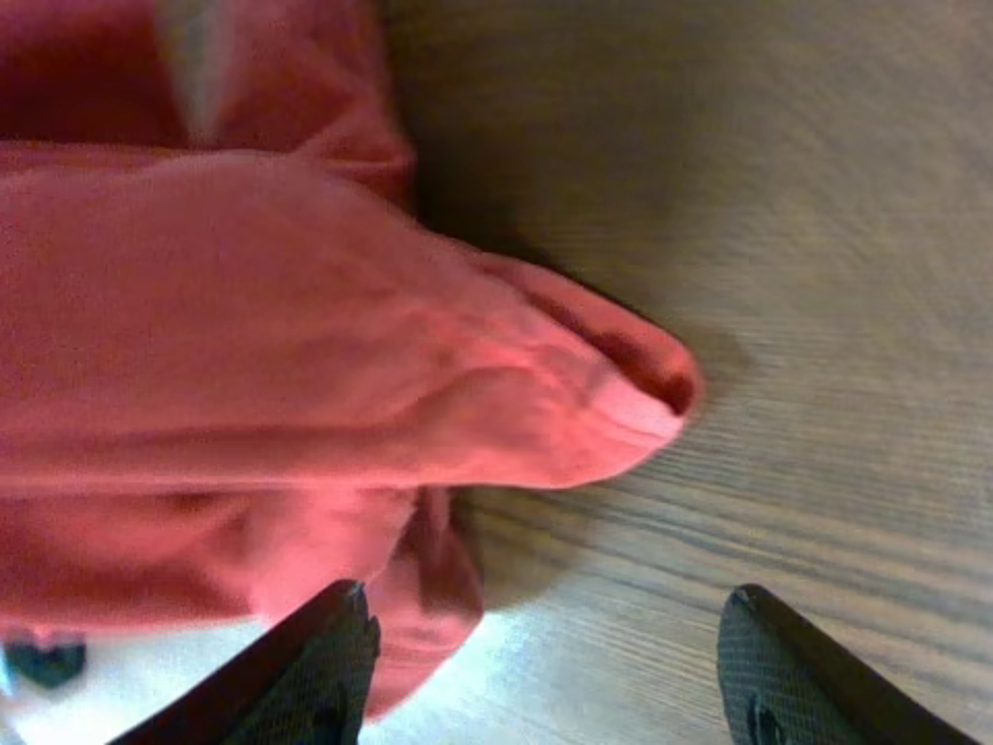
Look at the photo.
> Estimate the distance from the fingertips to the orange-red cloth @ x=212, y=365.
Roughly 9.6 cm
